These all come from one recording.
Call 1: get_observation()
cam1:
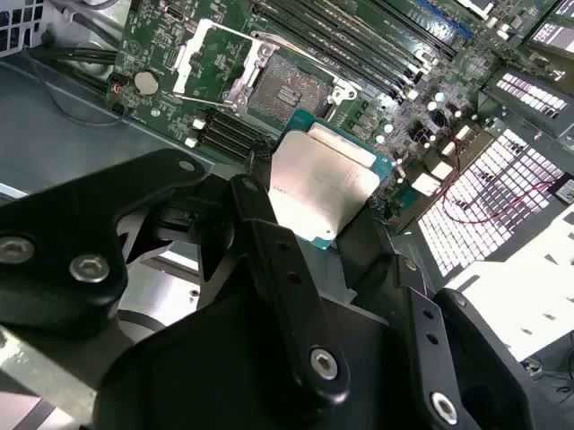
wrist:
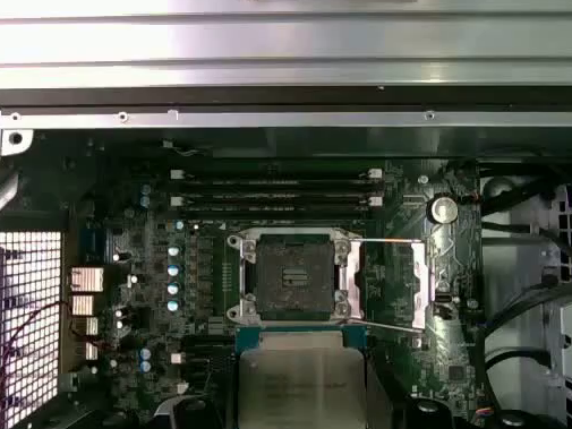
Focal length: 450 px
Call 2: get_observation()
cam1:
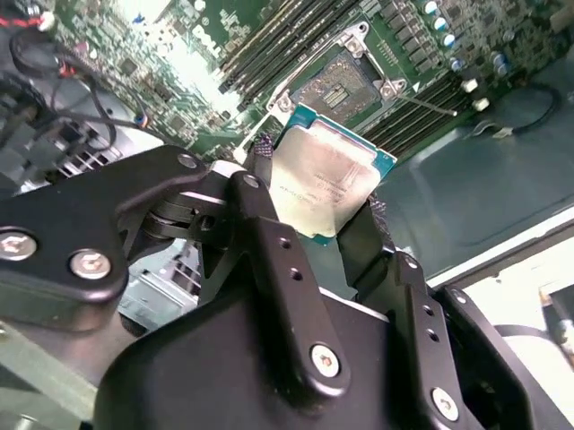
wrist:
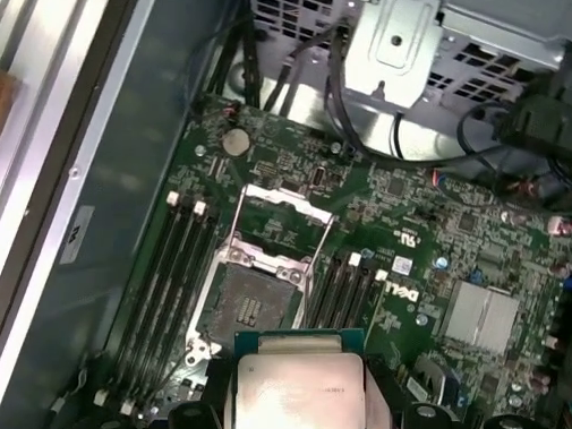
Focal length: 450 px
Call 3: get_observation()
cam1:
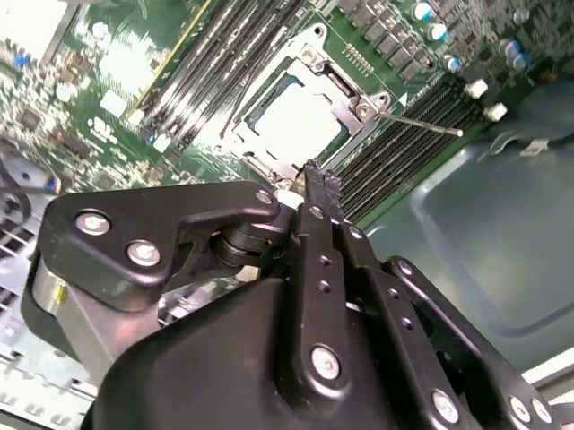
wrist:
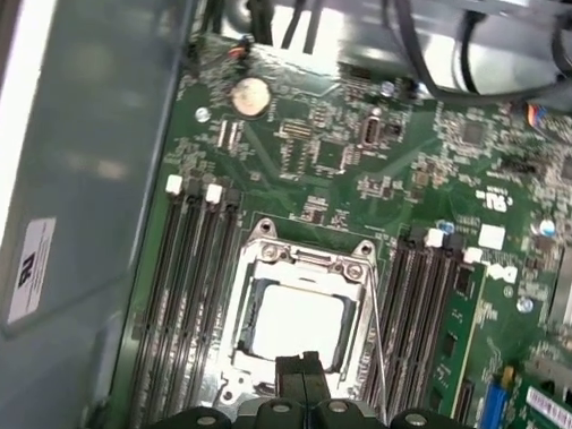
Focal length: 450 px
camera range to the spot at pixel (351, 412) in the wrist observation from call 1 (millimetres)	153
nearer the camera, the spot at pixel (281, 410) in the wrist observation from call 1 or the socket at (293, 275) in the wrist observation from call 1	spot at pixel (281, 410) in the wrist observation from call 1
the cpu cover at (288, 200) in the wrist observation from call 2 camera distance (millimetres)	330
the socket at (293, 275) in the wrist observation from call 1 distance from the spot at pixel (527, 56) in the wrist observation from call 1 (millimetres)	265
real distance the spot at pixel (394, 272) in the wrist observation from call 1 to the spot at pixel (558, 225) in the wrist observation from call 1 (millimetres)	134
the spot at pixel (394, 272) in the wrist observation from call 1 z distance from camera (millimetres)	346
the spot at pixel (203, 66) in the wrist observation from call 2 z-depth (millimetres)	327
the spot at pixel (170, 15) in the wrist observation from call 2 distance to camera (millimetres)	235
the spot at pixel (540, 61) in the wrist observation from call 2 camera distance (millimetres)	260
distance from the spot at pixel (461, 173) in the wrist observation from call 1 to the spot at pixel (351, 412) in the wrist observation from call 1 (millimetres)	245
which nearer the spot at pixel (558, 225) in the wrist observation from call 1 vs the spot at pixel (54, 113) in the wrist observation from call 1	spot at pixel (54, 113) in the wrist observation from call 1
